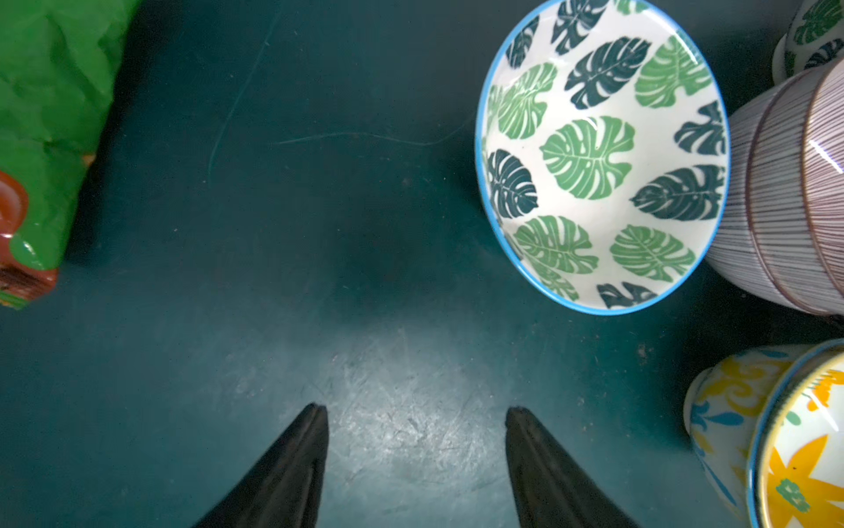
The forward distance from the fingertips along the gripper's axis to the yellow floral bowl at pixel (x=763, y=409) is 3.3 centimetres.
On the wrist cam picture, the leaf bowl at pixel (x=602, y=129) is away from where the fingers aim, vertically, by 7.3 centimetres up.
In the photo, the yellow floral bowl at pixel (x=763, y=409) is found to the right of the gripper.
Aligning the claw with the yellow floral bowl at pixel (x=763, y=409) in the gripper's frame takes 16.6 centimetres to the right and 3.8 centimetres down.
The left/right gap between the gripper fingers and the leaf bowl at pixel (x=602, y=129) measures 9.9 centimetres to the right.
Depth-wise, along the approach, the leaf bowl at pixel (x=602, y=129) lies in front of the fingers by 10.8 centimetres.
